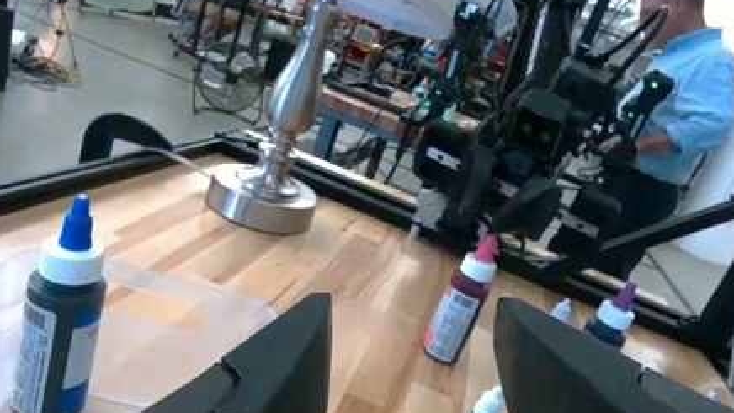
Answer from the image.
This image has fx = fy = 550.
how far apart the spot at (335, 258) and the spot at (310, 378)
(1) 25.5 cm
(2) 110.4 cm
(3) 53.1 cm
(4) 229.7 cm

(3)

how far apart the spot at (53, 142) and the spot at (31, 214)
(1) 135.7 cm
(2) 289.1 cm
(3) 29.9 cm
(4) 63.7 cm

(2)

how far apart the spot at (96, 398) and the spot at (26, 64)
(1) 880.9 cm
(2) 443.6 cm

(2)

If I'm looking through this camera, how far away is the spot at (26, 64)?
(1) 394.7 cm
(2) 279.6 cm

(1)

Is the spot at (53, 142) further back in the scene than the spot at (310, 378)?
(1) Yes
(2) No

(1)

